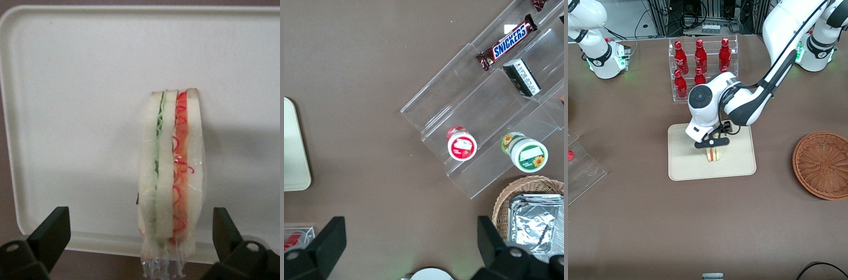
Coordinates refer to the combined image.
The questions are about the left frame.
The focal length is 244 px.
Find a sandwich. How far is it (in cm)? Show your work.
Pixel: (171, 167)
Edges: (138, 181), (204, 186)
Apparent span = √((204 - 138)² + (186 - 181)²) = 66 px
Real span ≈ 5.0 cm
Distance from the camera = focal length × real span / apparent span = 244 × 5.0 / 66 = 18.5 cm
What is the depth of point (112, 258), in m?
0.296
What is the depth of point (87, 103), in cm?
25.3
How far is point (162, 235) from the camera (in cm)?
16.9
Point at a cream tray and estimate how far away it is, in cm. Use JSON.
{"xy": [72, 104], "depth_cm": 25.5}
